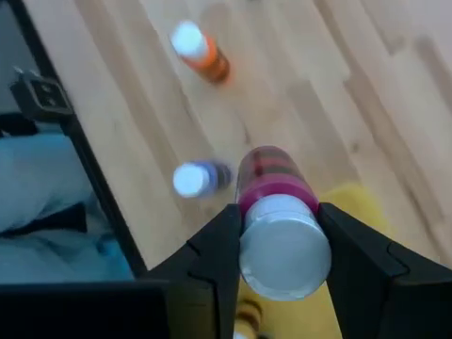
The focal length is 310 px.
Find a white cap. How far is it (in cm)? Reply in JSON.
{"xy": [190, 175], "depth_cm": 26.2}
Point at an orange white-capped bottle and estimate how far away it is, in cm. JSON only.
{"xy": [195, 46], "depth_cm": 26.0}
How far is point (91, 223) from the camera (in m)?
0.760
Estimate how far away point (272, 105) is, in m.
0.348
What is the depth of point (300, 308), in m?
0.347
